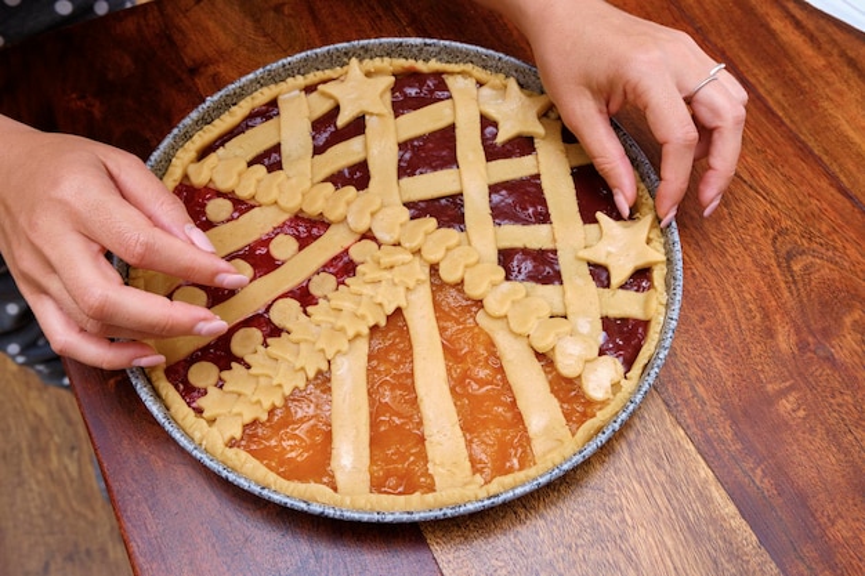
What's the depth of the lattice dough strip @ (568,232) in this frame? [centimeters] 64.2
What's the depth of the unbaked fruit tart @ (406,286) in this frame? [centimeters] 63.0
What's the depth of the speckled ceramic pie dish @ (259,346) in this frame? [centimeters] 61.9
What's the depth of the star-shaped dough cutout @ (622,247) in this frame? [centimeters] 63.4
Give me the width of the speckled ceramic pie dish @ (259,346), please. [centimeters] 27.9
